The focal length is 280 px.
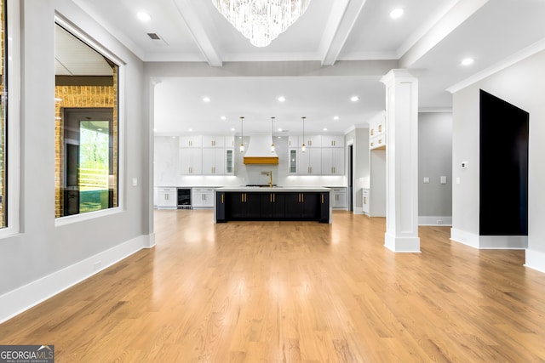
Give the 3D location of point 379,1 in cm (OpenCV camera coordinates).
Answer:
(115, -194, 302)

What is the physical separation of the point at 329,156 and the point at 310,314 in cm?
847

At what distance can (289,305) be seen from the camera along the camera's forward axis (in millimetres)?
2398

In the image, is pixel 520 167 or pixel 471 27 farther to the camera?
pixel 520 167

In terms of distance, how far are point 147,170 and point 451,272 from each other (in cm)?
446

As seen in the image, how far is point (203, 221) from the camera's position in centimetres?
739

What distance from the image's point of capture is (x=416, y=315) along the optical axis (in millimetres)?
2234

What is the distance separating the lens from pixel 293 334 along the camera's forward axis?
6.39ft

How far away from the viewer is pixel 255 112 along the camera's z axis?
7.25 meters

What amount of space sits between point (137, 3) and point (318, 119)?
5686 mm

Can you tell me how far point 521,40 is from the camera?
11.0ft

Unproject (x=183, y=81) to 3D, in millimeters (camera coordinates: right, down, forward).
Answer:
(-1512, -1707, 4777)

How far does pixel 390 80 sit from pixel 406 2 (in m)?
1.40

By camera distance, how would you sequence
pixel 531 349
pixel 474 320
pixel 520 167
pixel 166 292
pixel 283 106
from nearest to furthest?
pixel 531 349
pixel 474 320
pixel 166 292
pixel 520 167
pixel 283 106

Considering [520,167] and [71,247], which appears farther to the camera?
[520,167]

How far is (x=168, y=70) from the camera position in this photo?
4.48 meters

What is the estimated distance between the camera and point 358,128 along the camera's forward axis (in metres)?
8.92

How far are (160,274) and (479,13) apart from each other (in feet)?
14.1

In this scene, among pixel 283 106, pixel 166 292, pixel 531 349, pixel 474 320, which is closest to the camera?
pixel 531 349

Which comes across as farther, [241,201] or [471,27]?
[241,201]

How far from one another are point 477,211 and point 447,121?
294 centimetres

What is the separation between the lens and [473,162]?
4.66 metres

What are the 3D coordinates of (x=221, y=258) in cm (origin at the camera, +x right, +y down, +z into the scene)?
(-69, 106, 384)
